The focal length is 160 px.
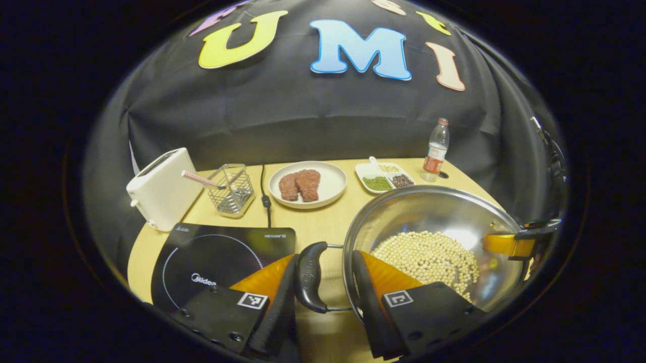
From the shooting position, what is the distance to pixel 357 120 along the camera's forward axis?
506mm

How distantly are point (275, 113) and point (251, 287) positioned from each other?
533mm

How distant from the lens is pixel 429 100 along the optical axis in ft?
1.46

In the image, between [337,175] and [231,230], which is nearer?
[231,230]

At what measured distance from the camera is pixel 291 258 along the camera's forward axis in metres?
0.13

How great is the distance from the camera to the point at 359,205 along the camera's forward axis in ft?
1.24

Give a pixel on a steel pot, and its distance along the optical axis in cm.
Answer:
[434, 212], 21.4 cm

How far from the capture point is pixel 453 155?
0.60 m

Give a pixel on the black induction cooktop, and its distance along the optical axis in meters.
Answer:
[217,252], 0.201 meters

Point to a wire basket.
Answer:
(229, 187)

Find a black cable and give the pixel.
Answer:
(264, 197)

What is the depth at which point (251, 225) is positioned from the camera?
334 mm

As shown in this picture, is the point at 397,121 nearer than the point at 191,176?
No

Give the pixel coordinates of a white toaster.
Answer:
(161,186)

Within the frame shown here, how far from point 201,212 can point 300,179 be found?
12.65 inches

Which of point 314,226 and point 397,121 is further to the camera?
point 397,121

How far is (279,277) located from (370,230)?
0.13 m

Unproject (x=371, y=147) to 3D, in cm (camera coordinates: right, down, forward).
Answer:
(17.8, -15.7, 56.9)

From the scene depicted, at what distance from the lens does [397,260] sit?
0.581 ft

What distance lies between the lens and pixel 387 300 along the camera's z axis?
0.06m

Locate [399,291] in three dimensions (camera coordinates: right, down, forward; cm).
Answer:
(4.2, 6.7, 6.3)

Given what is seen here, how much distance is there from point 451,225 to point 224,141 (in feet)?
2.33
